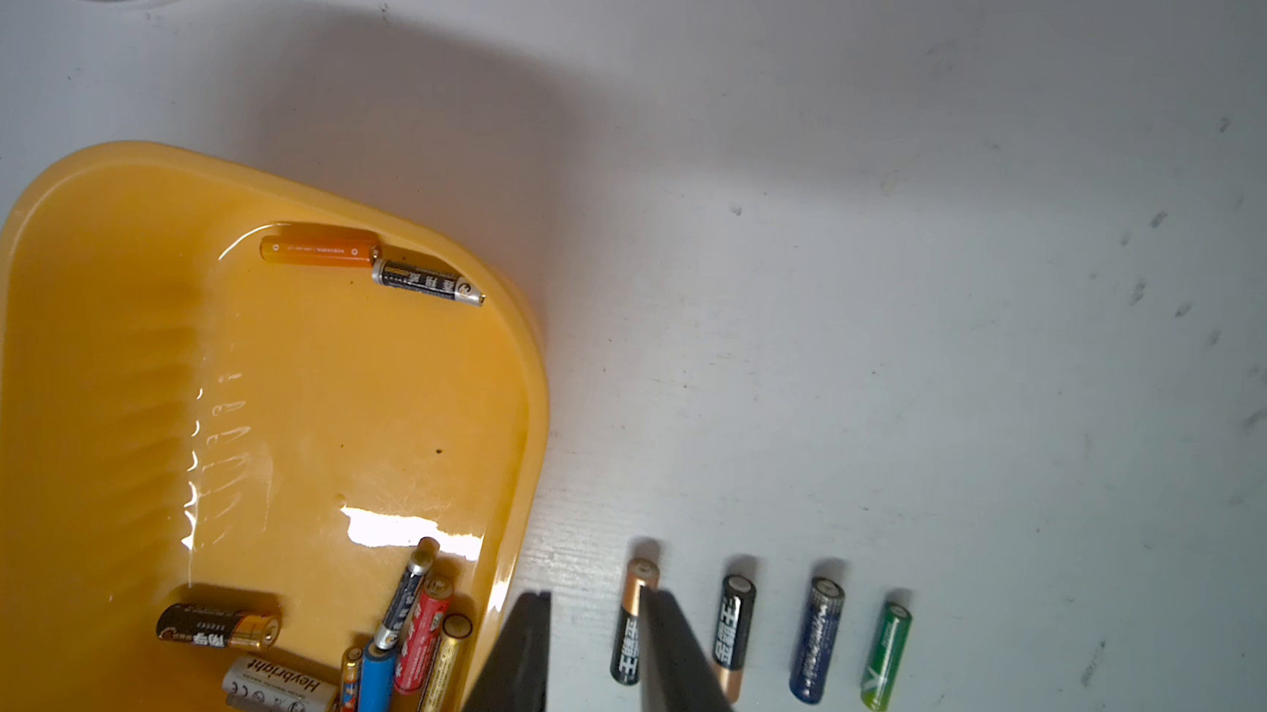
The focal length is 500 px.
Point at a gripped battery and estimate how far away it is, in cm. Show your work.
Location: (643, 575)
Edge pixels: (622, 683), (645, 559)
Size in pixels = √((645 − 622)² + (683 − 559)²) = 126 px
Actual size ≈ 5.0 cm
Distance = focal length × actual size ÷ size in pixels = 500 × 5.0 ÷ 126 = 19.8 cm
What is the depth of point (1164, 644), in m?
0.206
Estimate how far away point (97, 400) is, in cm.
17.3
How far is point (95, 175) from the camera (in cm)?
13.8
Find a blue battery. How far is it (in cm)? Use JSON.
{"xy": [378, 667], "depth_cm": 21.4}
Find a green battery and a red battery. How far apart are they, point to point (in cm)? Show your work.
Green battery: at (884, 664), depth ≈ 20.7 cm
Red battery: at (422, 630), depth ≈ 21.1 cm
Offset across the image ≈ 19.5 cm
Depth offset = 21.1 − 20.7 = 0.4 cm
Total distance = √(offset across the image² + depth offset²) = √(19.5² + 0.4²) = 19.5 cm
